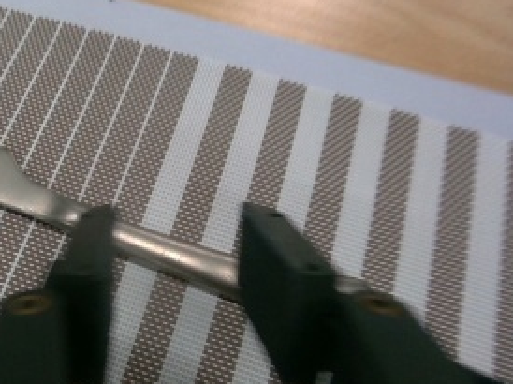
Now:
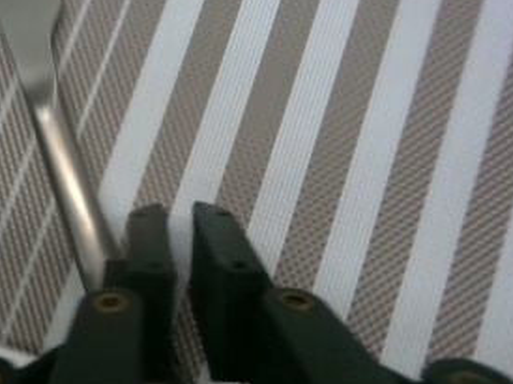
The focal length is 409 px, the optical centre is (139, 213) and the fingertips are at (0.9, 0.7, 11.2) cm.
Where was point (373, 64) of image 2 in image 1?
[344, 166]
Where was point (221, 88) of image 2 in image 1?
[229, 175]
